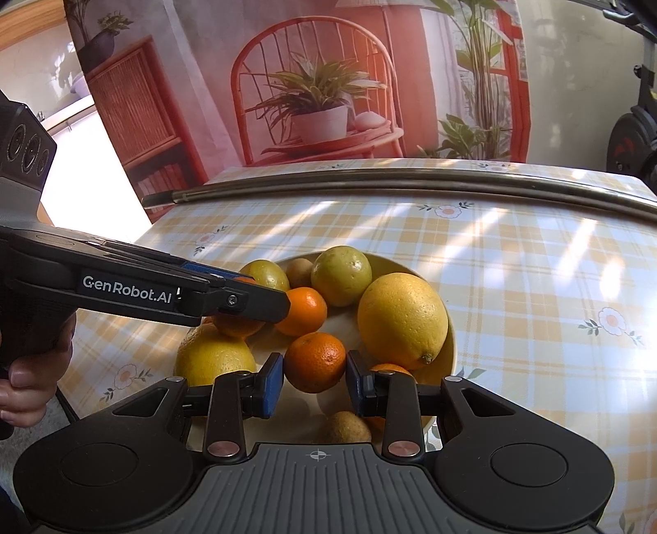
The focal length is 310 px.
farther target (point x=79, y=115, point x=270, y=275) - point x=79, y=115
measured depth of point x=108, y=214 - 106cm
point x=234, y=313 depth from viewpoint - 15cm
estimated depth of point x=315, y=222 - 37cm
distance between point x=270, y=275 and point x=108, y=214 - 122cm
